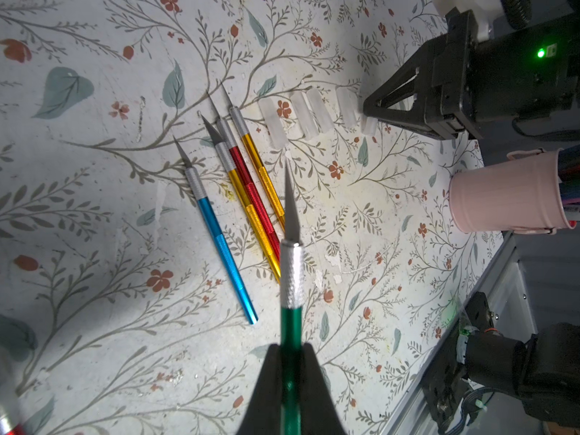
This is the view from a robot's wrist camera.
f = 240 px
### Is the green knife at (291, 286) less than 0.039 meters from the camera? (Y/N)
N

### How far off is the pink cup at (497, 192) from whoever took this picture? Answer in a sentence.
The distance from the camera to the pink cup at (497, 192) is 0.323 meters.

### How much distance separates the camera from the surface at (152, 232)? Answer in a sentence.
The surface at (152, 232) has a depth from the camera of 0.150 meters.

### How far off is the pink cup at (497, 192) from the green knife at (291, 286)? Answer in a sentence.
In the real scene, the green knife at (291, 286) and the pink cup at (497, 192) are separated by 0.371 meters, point to point.

### Would the surface at (40, 387) be more than 0.1 meters from the camera in this shot? (Y/N)
Y

### Depth difference? the surface at (545, 305) vs. the surface at (571, 331). Answer in a sentence.
Measured from the camera, the surface at (545, 305) sits behind the surface at (571, 331) by 0.245 meters.

### Compare the depth of the surface at (118, 141) and the surface at (462, 144). Which is farther? Answer in a sentence.
Measured from the camera, the farther of the surface at (118, 141) and the surface at (462, 144) is the surface at (462, 144).

### how far the surface at (118, 141) from the surface at (152, 232)
Answer in a sentence.
The direct distance between the surface at (118, 141) and the surface at (152, 232) works out to 0.054 meters.

